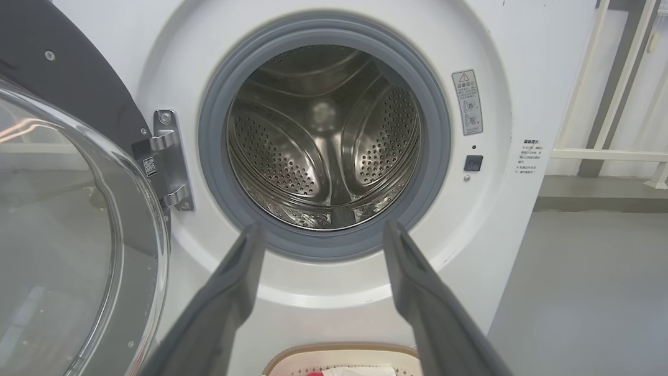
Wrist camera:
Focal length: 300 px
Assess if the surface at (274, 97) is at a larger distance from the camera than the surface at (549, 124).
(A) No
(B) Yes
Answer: (B) Yes
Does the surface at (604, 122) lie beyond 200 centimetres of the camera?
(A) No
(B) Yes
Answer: (A) No
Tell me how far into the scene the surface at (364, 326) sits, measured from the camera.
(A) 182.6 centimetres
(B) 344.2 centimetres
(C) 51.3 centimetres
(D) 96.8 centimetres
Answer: (C) 51.3 centimetres
